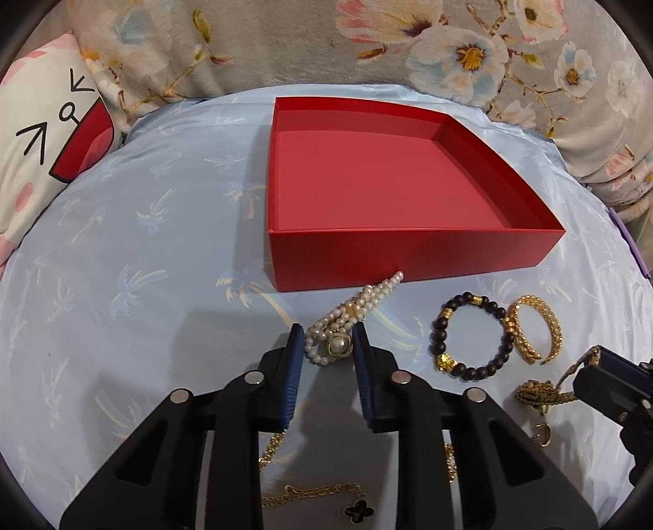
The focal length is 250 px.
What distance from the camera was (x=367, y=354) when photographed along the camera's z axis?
91mm

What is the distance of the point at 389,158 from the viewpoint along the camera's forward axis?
0.856ft

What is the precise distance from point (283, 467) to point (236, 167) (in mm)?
250

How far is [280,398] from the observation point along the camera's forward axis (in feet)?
0.23

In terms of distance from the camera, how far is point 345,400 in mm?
110

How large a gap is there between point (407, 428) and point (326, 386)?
6.5 centimetres

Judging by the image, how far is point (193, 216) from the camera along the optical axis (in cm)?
18.1

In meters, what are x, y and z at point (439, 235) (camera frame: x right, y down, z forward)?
(0.059, -0.016, 0.122)

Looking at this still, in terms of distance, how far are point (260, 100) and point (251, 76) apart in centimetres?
7.3

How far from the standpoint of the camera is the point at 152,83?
0.929 feet

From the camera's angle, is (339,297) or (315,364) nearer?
(315,364)

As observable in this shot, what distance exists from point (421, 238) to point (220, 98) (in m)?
0.41

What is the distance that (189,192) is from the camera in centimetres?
20.1

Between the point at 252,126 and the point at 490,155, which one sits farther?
the point at 252,126

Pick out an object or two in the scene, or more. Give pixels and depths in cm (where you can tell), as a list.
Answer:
- pearl bracelet [351,322]
- blue bedcover [123,306]: 12.4 cm
- red box [408,261]: 13.7 cm
- thin gold chain [314,491]

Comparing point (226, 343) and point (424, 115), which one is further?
point (424, 115)

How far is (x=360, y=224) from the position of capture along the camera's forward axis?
7.40 inches

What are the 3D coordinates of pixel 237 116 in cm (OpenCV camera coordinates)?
(-12.5, -20.9, 29.3)
